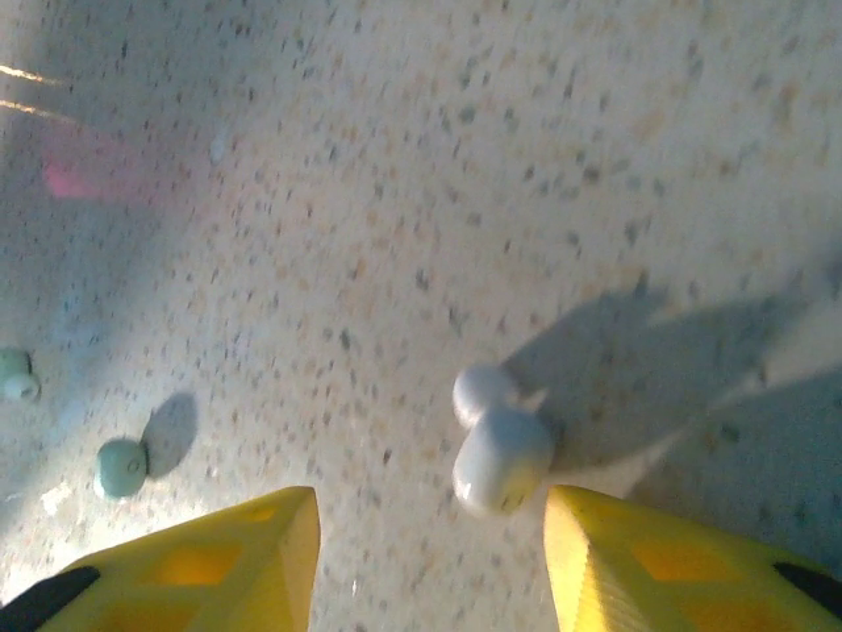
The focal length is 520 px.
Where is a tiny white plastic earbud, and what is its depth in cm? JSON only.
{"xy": [483, 387], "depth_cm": 10.3}
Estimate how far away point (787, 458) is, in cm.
7.7
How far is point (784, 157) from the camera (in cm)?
7.5
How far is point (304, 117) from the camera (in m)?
0.129
